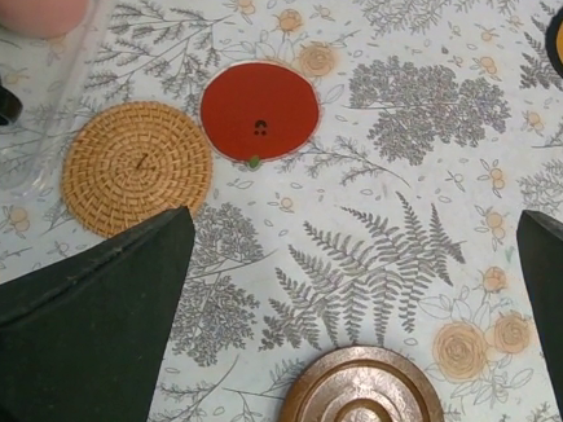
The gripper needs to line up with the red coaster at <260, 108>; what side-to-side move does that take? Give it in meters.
Left by 0.072 m.

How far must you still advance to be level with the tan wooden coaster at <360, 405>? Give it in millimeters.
24 mm.

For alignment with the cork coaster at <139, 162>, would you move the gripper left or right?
Left.

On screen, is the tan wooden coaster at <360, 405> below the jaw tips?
Yes.

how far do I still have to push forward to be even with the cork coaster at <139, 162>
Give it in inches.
6.2 in.

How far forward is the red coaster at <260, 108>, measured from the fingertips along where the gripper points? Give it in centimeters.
20.8 cm.

